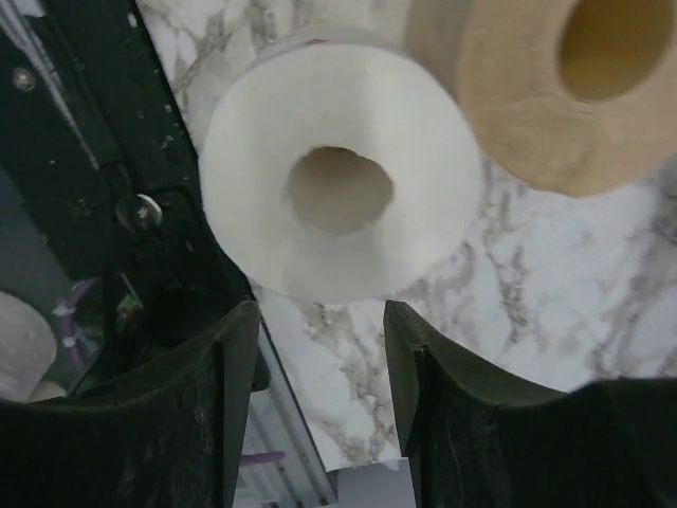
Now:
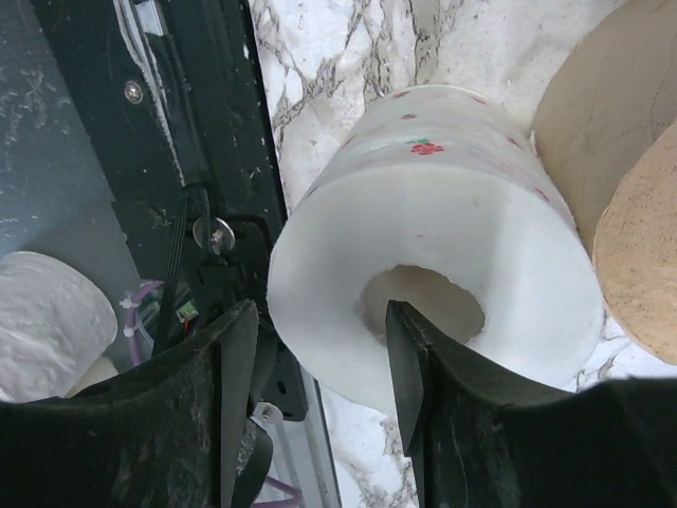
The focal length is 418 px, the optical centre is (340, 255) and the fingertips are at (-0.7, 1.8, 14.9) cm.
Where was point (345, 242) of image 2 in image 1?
[262, 137]
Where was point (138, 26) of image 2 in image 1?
[13, 9]
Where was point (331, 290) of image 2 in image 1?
[258, 185]
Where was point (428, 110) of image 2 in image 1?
[314, 32]
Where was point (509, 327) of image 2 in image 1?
[413, 187]
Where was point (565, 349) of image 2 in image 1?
[462, 197]
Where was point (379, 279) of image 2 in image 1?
[300, 168]
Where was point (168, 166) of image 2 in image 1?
[76, 152]
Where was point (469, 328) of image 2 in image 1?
[381, 197]
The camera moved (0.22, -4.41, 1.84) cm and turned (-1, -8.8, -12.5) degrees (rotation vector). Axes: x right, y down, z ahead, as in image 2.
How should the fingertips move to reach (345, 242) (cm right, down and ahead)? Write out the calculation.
Match in image 1: (262, 137)
Lens distortion: small
Corrected for the turn = (262, 137) rotated by (1, 8.8, 12.5) degrees = (354, 124)
Shift in y = 124 - 242 = -118 px
Pixels from centre = 124 - 255 = -131 px
Depth = (focal length * move down - pixels from centre * move ahead) / shift = (418 * (-4.41) - (-131) * 1.84) / (-118) = (-1843.38 - (-241.04)) / (-118) = -1602.34 / (-118) = 13.6 cm
Right of the camera = (x - centre x) * depth / focal length = (345 - 340) * 13.6 / 418 = 0.2 cm
Down from the camera = (y - centre y) * depth / focal length = (242 - 255) * 13.6 / 418 = -0.4 cm
From the fingertips = (right, down, depth) - fingertips = (0.2, -0.4, 13.6) - (-0.7, 1.8, 14.9) = (0.9, -2.2, -1.3) cm
Between the fingers? no
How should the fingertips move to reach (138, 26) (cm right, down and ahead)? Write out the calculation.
Match in image 1: (13, 9)
Lens distortion: small
Corrected for the turn = (13, 9) rotated by (1, 8.8, 12.5) degrees = (157, -32)
Shift in y = -32 - 26 = -58 px
Pixels from centre = -32 - 255 = -287 px
Depth = (focal length * move down - pixels from centre * move ahead) / shift = (418 * (-4.41) - (-287) * 1.84) / (-58) = (-1843.38 - (-528.08)) / (-58) = -1315.3 / (-58) = 22.7 cm
Right of the camera: about -11.1 cm
Down from the camera: about -12.7 cm
From the fingertips = (right, down, depth) - fingertips = (-11.1, -12.7, 22.7) - (-0.7, 1.8, 14.9) = (-10.4, -14.5, 7.8) cm
Between the fingers? no
